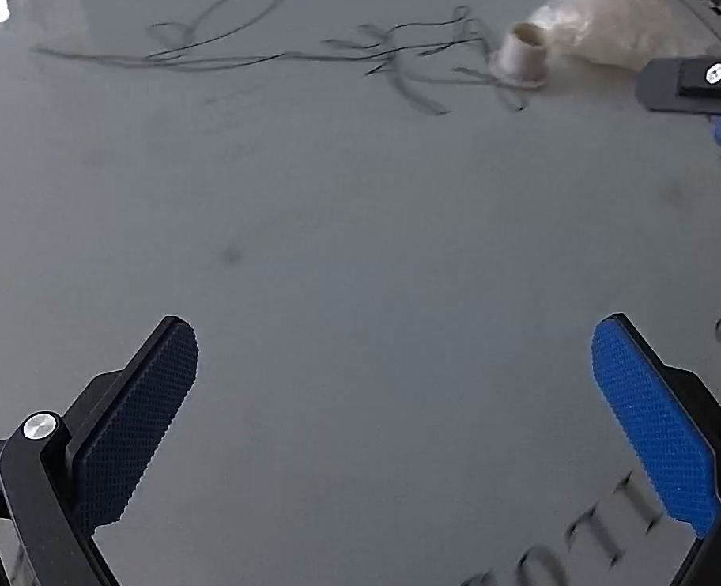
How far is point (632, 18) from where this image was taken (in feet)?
0.690

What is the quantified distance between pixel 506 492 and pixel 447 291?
0.077m

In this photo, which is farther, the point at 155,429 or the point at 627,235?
the point at 627,235

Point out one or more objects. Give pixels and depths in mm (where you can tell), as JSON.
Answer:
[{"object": "small paper cup", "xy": [526, 54], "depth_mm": 219}, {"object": "round counter", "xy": [316, 208], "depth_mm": 194}, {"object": "crumpled clear plastic bag", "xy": [613, 22]}]

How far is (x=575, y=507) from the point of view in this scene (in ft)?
0.479

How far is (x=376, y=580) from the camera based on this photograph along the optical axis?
0.136 meters

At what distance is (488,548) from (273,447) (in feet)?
0.251

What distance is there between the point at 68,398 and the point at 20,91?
189mm

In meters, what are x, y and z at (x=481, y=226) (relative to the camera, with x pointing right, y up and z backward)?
(0.049, 0.026, -0.194)

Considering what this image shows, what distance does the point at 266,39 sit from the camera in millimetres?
240

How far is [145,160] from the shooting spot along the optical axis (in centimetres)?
20.0

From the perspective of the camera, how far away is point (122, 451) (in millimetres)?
80

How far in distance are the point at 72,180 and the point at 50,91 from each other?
76 mm

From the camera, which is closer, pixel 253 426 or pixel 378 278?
pixel 253 426

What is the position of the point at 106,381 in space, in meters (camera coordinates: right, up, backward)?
(-0.049, -0.019, -0.086)

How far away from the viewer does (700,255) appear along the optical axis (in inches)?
7.55

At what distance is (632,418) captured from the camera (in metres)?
0.088

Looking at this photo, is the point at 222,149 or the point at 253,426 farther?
the point at 222,149
